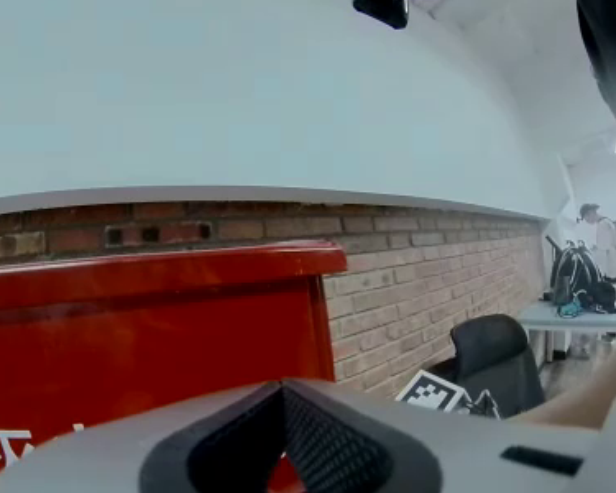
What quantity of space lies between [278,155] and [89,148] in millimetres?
335

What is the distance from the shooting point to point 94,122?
298 mm

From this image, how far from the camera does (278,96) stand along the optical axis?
1.570 feet

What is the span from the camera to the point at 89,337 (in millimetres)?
103

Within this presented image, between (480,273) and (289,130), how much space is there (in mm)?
1153

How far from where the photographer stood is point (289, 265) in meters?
0.165

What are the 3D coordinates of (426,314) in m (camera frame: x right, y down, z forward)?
(0.433, 0.243, 0.852)

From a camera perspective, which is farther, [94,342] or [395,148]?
[395,148]

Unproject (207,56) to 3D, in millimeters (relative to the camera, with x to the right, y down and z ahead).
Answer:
(-191, -387, 408)

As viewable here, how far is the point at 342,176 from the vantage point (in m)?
0.545

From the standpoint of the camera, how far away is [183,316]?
13.3 cm

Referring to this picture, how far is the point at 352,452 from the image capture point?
0.207ft

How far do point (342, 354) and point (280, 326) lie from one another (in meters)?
0.559

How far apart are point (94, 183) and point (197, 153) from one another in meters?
0.177

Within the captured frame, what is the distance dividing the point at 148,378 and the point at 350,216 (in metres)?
0.667

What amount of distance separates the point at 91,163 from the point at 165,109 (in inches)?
6.17

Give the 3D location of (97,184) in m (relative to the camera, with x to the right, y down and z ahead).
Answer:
(-0.322, -0.100, 0.301)

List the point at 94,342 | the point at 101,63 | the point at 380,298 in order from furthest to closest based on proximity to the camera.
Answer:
the point at 380,298 > the point at 101,63 > the point at 94,342

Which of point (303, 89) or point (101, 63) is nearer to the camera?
point (101, 63)

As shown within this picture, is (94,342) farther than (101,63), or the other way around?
(101,63)

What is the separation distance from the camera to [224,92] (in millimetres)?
419

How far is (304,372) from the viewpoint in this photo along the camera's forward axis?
17.4 centimetres

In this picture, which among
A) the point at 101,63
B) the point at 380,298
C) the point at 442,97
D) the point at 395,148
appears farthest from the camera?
the point at 442,97
